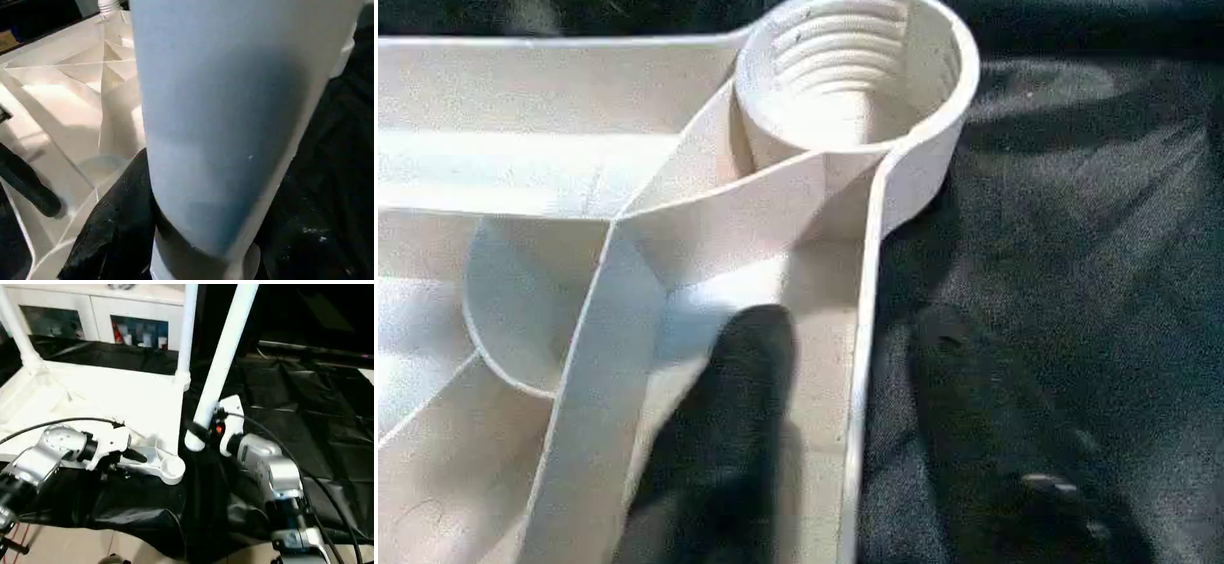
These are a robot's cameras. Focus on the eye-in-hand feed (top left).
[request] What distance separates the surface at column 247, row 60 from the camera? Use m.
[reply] Around 0.040 m.
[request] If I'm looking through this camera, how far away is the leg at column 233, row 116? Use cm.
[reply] Around 4.6 cm.
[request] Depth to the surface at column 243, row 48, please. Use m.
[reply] Around 0.039 m.
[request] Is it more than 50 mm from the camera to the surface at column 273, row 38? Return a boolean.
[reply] False
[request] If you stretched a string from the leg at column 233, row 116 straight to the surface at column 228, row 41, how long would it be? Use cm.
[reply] Around 1.4 cm.
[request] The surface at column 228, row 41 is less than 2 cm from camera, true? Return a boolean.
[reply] False
